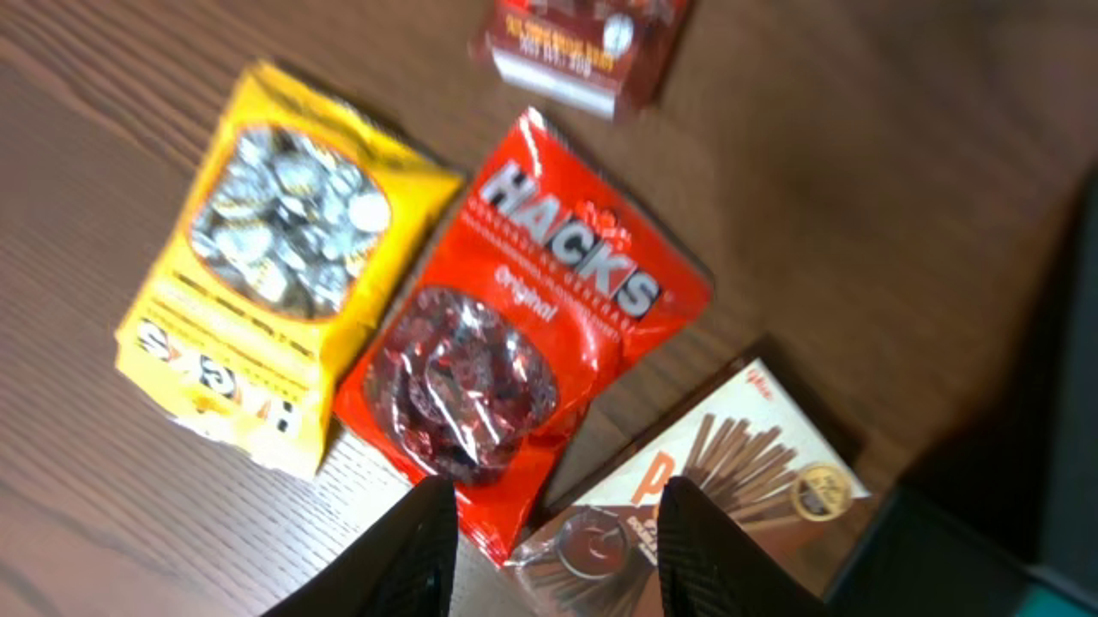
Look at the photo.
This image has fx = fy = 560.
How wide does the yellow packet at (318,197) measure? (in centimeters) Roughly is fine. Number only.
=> 10
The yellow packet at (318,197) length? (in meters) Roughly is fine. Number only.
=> 0.17
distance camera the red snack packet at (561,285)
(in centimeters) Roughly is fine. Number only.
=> 23
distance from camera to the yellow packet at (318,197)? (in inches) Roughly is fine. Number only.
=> 10
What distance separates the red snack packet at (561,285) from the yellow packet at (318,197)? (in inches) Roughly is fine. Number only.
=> 5
